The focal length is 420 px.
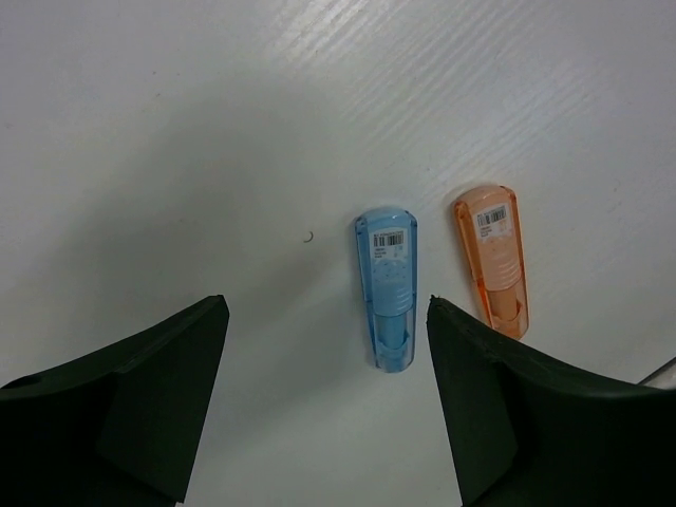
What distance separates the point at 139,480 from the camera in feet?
0.283

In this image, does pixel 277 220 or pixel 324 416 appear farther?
pixel 324 416

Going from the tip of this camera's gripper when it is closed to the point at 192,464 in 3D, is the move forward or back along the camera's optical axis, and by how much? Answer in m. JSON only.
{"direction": "back", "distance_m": 0.032}

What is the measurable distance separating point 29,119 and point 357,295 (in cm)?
15.0

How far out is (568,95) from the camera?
0.180 m

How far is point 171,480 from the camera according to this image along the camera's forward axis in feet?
0.334

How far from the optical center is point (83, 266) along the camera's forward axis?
0.176 m

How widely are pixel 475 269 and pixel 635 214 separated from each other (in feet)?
0.295

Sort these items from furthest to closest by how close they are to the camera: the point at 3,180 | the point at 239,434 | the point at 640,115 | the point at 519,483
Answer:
the point at 239,434 → the point at 640,115 → the point at 3,180 → the point at 519,483

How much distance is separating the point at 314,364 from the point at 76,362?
136mm

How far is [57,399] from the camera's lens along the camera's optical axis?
0.061 meters

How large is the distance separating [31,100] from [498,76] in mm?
182

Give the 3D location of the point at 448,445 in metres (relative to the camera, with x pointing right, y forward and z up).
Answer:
(0.064, 0.246, -0.114)

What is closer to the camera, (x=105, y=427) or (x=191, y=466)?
(x=105, y=427)

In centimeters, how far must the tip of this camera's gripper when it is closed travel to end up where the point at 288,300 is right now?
5.0

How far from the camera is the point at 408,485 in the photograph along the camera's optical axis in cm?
25.3

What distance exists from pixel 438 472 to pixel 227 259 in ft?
0.609

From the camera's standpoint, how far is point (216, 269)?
185mm

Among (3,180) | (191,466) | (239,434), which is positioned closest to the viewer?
(191,466)

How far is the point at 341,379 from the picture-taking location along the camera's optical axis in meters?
0.217

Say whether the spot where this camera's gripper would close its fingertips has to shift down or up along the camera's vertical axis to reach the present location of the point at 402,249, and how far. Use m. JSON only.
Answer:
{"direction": "up", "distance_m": 0.020}

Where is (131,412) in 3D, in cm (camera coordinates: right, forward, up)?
(-4.2, 8.3, -3.2)

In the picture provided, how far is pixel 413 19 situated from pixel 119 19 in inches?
4.27

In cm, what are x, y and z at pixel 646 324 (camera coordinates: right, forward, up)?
(17.4, 23.4, -4.0)

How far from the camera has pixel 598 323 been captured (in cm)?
22.9

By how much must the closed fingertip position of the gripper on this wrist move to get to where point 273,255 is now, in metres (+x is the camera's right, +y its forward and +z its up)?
(-0.024, 0.037, 0.018)

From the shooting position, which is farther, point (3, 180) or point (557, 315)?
point (557, 315)
